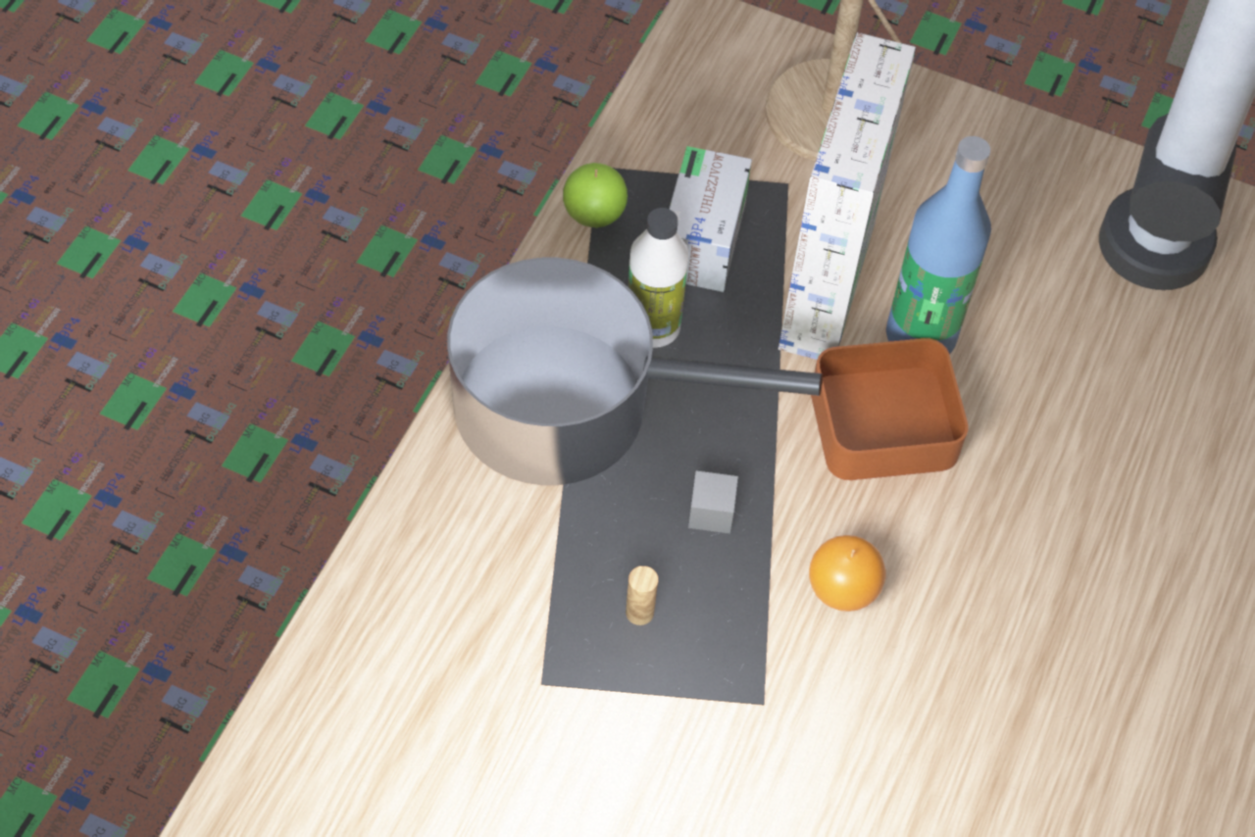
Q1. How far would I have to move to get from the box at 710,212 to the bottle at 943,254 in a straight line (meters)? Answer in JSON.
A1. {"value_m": 0.27}

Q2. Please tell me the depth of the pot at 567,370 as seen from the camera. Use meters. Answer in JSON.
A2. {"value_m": 2.15}

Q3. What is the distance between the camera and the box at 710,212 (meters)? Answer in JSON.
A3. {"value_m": 2.17}

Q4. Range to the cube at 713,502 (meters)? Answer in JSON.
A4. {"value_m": 2.03}

